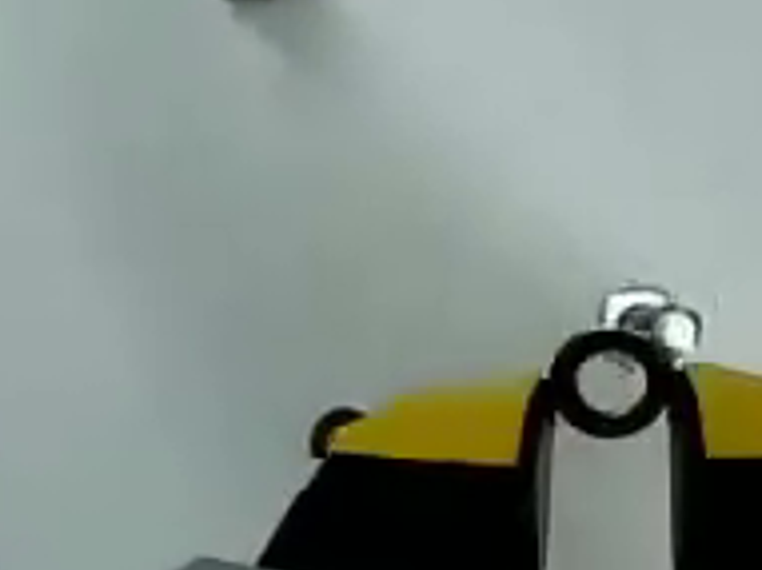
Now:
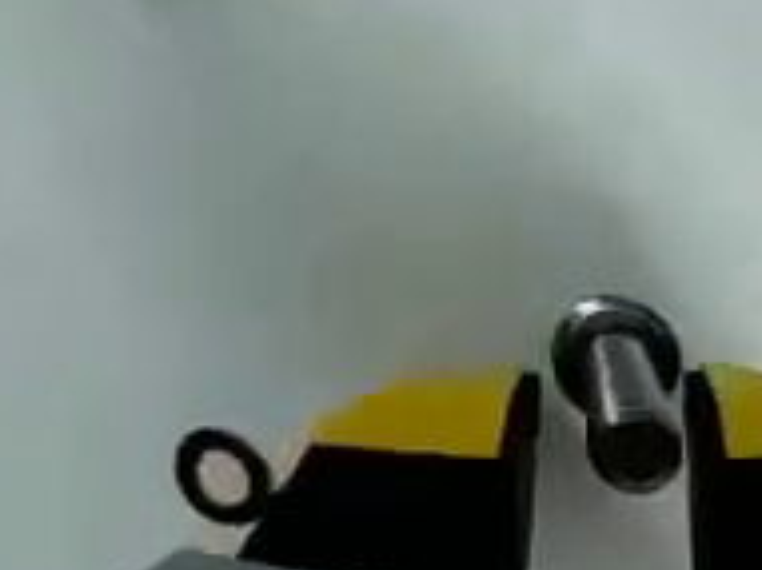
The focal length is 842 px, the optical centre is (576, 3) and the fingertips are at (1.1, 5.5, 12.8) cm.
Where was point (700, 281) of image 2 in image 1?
[707, 295]
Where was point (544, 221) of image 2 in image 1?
[590, 269]
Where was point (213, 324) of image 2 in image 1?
[328, 348]
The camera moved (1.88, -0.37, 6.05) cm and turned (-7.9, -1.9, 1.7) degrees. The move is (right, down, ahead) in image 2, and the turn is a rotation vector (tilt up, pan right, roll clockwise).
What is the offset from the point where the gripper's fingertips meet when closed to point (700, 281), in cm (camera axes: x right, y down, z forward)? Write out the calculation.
In image 1: (707, 295)
Lens distortion: too large to triangulate
Depth by eye ≈ 13.8 cm
Right of the camera ≈ 2.1 cm
Down from the camera ≈ 4.8 cm
Offset = (right, down, depth) - fingertips = (2.1, 4.8, 13.8) - (1.1, 5.5, 12.8) = (1.0, -0.7, 1.0) cm
If I closed now, would that point be between the fingertips? maybe
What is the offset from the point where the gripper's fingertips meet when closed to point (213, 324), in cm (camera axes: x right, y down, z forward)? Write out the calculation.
In image 1: (328, 348)
Lens distortion: too large to triangulate
Depth by eye ≈ 13.5 cm
Right of the camera ≈ -6.6 cm
Down from the camera ≈ 5.9 cm
Offset = (right, down, depth) - fingertips = (-6.6, 5.9, 13.5) - (1.1, 5.5, 12.8) = (-7.7, 0.4, 0.7) cm
If I closed now, would that point be between the fingertips? no
